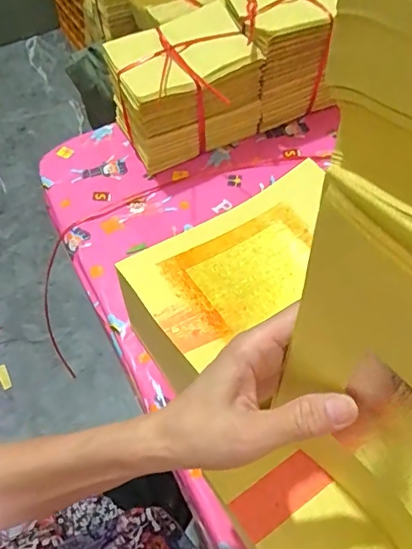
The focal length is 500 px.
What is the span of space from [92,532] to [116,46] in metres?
0.570

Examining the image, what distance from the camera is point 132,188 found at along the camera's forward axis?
648 mm

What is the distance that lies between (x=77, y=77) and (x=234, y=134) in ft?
2.013

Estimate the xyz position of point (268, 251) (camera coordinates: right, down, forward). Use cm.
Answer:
(5.7, -2.2, 45.9)

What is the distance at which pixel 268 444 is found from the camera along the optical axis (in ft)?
0.832

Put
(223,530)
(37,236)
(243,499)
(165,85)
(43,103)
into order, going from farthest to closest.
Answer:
(43,103) > (37,236) > (165,85) > (223,530) > (243,499)

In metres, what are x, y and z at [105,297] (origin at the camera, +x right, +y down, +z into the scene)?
(-0.115, 0.026, 0.565)

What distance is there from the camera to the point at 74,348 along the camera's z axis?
1.370m

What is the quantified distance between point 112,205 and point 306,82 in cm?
29.4

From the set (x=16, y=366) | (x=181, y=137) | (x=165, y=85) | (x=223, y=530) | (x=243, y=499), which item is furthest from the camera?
(x=16, y=366)

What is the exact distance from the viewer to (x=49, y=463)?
11.90 inches

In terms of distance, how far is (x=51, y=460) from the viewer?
0.302 meters

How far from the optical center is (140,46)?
1.906 ft

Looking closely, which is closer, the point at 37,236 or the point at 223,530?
the point at 223,530

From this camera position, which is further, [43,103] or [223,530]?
[43,103]

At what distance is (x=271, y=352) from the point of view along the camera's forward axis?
0.278 meters

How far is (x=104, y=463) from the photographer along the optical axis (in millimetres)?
292

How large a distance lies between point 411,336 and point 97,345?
4.137ft

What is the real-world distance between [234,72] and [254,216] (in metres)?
0.195

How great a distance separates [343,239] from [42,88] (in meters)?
1.961

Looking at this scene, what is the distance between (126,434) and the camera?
0.289 m

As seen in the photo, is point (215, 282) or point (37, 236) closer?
point (215, 282)

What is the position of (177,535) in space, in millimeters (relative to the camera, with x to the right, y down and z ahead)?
(-36, 321, 613)
